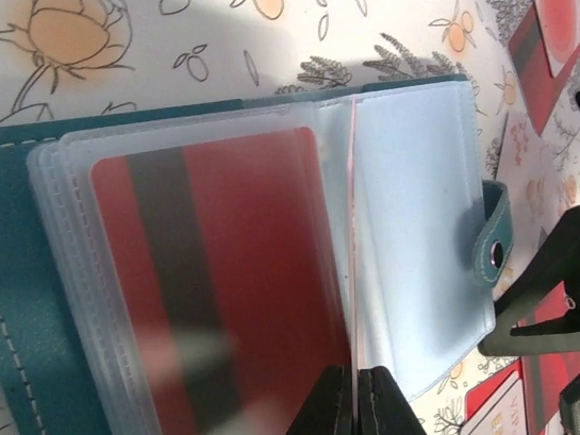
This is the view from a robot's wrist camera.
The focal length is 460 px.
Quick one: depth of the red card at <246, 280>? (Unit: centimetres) 10.2 cm, roughly.
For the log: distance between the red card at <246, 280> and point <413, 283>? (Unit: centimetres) I get 6.2 cm.
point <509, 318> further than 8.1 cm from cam Yes.
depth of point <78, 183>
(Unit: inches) Maybe 3.2 in.
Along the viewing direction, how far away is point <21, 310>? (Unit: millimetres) Depth: 84 mm.
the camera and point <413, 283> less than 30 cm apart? Yes.
